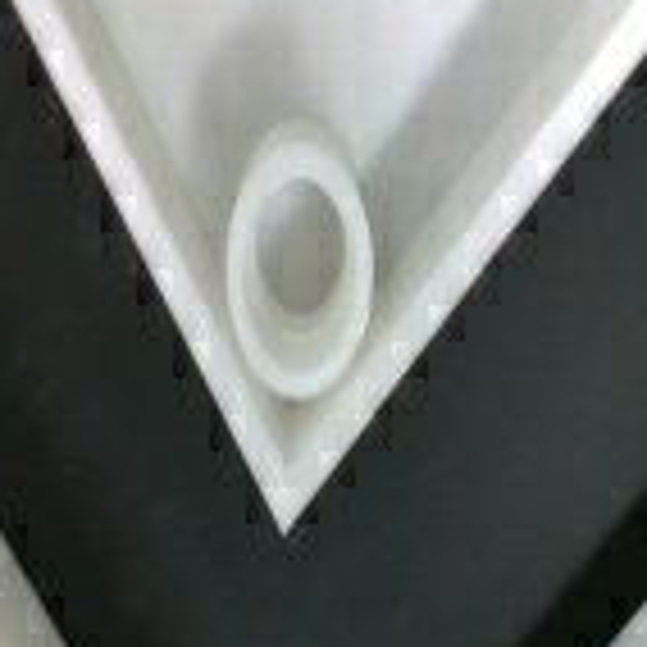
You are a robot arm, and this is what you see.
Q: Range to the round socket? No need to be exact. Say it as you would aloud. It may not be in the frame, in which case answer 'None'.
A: Seven inches
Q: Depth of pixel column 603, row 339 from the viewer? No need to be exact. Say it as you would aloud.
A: Seven inches
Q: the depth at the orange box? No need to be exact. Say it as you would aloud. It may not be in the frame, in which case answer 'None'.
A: None
